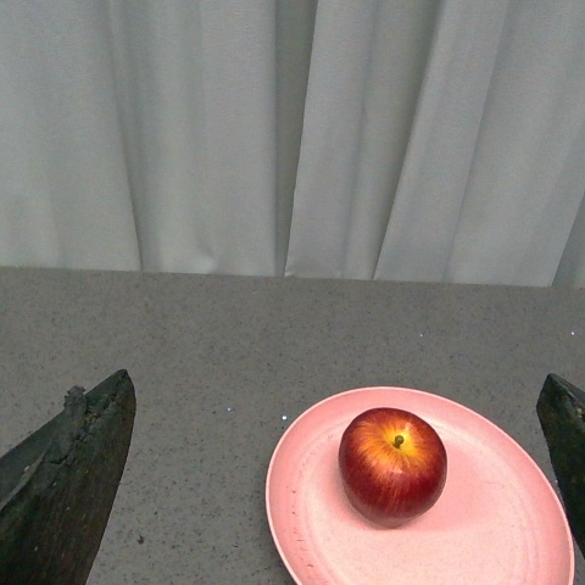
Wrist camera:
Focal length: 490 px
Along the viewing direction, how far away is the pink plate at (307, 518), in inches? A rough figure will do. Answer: about 15 inches
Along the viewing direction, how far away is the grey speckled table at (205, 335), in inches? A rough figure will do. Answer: about 22 inches
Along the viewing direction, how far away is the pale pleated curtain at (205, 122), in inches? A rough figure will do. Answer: about 22 inches
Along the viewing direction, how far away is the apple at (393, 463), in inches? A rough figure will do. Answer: about 13 inches
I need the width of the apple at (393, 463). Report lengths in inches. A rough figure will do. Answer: about 3 inches
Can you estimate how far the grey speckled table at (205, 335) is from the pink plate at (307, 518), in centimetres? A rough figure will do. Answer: about 26 centimetres
